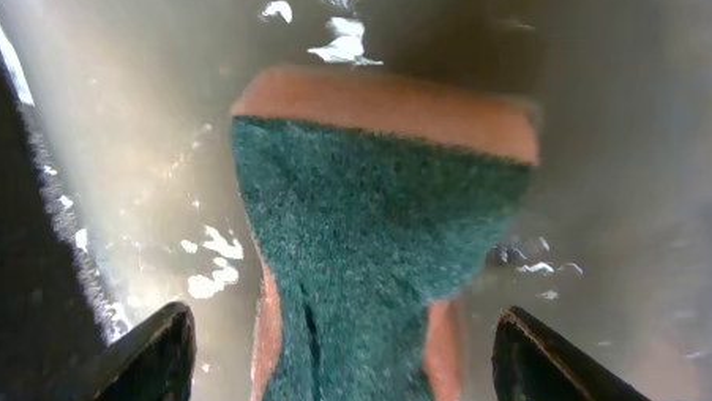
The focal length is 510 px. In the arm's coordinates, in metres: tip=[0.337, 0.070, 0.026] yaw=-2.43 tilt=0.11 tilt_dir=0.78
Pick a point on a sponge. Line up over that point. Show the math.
Sponge: at (385, 160)
Spot straight below the gripper: (343, 310)
Offset right in the picture ≈ 0.007 m
Offset up in the picture ≈ 0.031 m
Picture right, in the arm's axes = (cos(yaw), sin(yaw)) = (cos(-2.43), sin(-2.43)) = (-0.757, -0.653)
Picture up, in the arm's axes = (-sin(yaw), cos(yaw)) = (0.653, -0.757)
Move = offset right × picture right + offset up × picture up = 0.007 × (-0.757, -0.653) + 0.031 × (0.653, -0.757) = (0.015, -0.028) m
Goal = tip + move = (0.337, 0.070) + (0.015, -0.028) = (0.352, 0.042) m
Distance to move = √(0.015² + (-0.028)²) = 0.032 m
Lined up before the move (within 0.02 m)? 0.032 ≥ 0.02, so no
